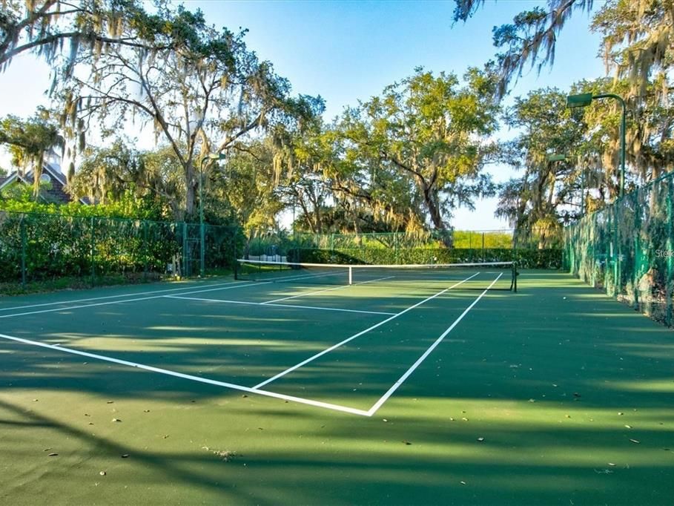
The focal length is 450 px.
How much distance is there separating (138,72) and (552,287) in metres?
19.2

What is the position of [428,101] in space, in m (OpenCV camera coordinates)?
(5.22, -8.73, 26.31)

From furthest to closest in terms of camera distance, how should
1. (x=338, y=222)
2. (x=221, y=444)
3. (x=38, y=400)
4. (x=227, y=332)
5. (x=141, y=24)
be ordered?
(x=338, y=222), (x=141, y=24), (x=227, y=332), (x=38, y=400), (x=221, y=444)

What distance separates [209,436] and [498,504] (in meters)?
1.95

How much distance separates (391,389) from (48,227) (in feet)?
46.7

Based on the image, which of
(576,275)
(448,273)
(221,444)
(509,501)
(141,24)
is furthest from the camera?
(448,273)

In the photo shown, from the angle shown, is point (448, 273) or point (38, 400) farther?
point (448, 273)

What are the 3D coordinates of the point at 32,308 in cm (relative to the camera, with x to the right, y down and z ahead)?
(-690, 125, 1001)

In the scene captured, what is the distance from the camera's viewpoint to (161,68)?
2069 centimetres

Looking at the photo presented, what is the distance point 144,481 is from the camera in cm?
262

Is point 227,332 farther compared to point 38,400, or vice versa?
point 227,332

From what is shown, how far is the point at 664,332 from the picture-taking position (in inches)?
290

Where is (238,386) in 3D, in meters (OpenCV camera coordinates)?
(-0.98, 1.32, 4.46)

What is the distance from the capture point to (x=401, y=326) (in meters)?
7.90

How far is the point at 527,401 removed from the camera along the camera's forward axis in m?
4.07

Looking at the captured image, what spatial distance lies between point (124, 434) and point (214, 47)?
63.7ft

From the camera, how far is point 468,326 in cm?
793

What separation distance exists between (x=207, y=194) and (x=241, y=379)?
24.6 meters

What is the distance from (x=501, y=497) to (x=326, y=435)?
1.25 m

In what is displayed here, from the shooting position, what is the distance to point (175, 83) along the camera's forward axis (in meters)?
22.2

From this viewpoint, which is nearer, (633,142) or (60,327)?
(60,327)

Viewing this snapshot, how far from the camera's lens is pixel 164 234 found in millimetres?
18927

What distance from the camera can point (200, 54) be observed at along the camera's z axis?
62.6 feet
